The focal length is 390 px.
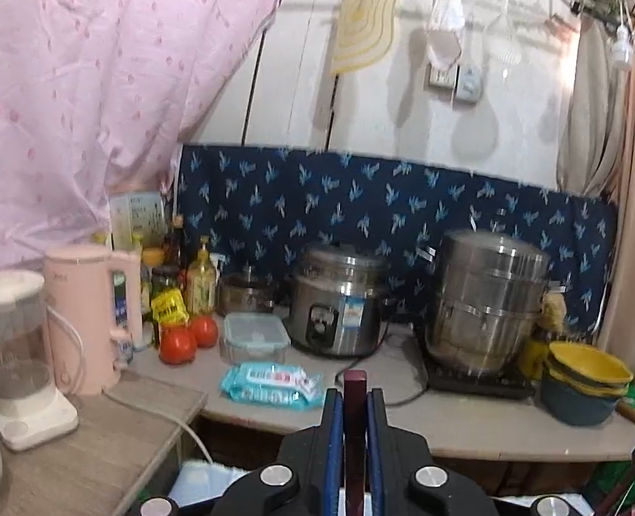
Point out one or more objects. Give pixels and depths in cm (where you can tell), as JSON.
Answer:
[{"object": "counter", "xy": [480, 425], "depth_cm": 70.6}, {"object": "rice cooker", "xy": [340, 307], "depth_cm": 92.0}, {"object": "dark red chopstick", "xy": [354, 495]}]

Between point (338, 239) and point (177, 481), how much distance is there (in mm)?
855

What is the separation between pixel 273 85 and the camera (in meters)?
1.251

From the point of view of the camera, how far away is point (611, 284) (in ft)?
3.250

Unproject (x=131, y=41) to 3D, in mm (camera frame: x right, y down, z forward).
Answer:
(-484, -563, 819)

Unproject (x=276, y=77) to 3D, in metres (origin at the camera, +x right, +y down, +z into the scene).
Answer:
(-0.150, -0.619, 1.245)

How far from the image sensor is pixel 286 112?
126.0cm

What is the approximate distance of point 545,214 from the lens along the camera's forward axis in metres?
1.093

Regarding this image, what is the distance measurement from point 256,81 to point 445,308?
3.176ft

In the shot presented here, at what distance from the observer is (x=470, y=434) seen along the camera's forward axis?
67.4cm

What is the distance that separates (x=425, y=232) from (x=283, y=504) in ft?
3.737

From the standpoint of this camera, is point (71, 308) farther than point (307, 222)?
No

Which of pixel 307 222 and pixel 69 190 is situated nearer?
pixel 69 190

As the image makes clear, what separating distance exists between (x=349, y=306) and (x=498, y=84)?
3.054ft

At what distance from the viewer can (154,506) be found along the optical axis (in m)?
0.063

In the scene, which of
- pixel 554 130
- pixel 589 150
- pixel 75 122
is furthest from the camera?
pixel 554 130

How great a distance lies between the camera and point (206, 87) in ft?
3.715

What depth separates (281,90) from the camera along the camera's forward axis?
4.101ft
